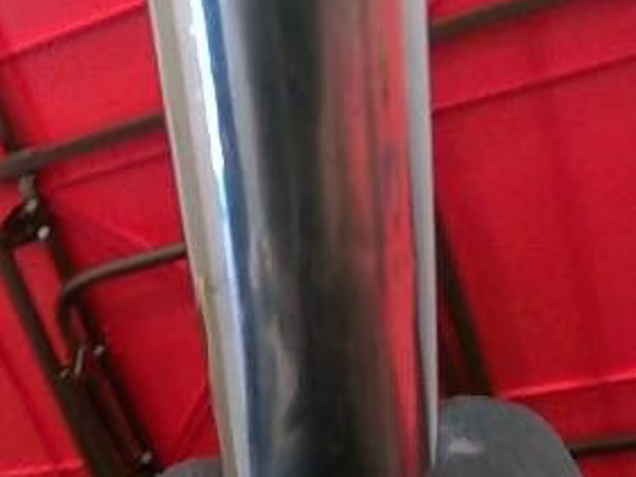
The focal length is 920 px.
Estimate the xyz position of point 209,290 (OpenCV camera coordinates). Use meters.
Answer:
(-0.008, 0.004, 0.066)

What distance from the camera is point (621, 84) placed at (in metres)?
0.76

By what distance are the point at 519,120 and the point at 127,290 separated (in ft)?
1.31

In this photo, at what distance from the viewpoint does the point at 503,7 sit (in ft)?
2.44

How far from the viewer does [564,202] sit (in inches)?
31.39

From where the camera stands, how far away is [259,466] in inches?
2.66

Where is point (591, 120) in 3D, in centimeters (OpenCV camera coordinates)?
(21.7, -9.3, 77.0)

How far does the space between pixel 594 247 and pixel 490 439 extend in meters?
0.76

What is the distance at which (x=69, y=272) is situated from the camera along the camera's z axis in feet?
2.94

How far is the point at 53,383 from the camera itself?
88.9 cm

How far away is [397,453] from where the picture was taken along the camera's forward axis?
2.62 inches

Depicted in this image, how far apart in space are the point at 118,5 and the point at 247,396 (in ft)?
2.56

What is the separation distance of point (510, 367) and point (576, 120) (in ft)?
0.76

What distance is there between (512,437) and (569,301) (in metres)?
0.77

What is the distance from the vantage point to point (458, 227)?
32.22 inches

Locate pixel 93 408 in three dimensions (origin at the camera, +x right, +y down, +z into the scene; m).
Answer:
(-0.226, 0.171, 0.904)

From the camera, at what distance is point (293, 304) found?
62 mm
